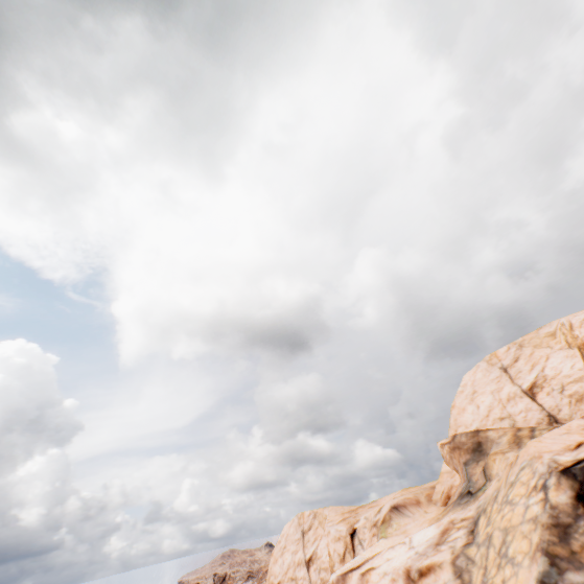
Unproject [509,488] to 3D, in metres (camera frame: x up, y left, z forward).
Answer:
(-8.86, -9.66, 14.85)

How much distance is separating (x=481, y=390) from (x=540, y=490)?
28.8 meters

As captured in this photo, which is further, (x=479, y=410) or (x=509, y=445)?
(x=479, y=410)

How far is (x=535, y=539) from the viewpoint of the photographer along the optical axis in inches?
464

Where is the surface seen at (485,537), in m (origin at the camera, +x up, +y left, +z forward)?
(-10.89, -8.47, 14.49)

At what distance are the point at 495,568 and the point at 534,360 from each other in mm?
28147

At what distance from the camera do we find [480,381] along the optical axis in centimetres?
3969

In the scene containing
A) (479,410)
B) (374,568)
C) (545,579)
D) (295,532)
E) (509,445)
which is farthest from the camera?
(295,532)

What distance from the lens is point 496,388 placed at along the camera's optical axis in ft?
121

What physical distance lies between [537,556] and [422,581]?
21.9 ft

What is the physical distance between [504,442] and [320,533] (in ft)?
106

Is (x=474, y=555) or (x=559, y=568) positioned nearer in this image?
(x=559, y=568)

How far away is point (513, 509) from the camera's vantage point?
13485mm

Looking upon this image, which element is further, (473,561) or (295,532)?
(295,532)

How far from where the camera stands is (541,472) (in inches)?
526

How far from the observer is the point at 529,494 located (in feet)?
43.3

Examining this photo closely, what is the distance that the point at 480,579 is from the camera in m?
13.4

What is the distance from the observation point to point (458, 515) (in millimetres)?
17814

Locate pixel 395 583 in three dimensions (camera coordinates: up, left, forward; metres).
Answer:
(-14.77, -5.17, 16.27)

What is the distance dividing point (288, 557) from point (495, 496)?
155 ft

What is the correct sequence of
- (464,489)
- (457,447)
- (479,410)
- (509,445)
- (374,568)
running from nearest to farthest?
(374,568) → (509,445) → (464,489) → (457,447) → (479,410)

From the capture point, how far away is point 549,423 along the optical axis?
30302 millimetres

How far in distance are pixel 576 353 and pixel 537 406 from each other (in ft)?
19.5
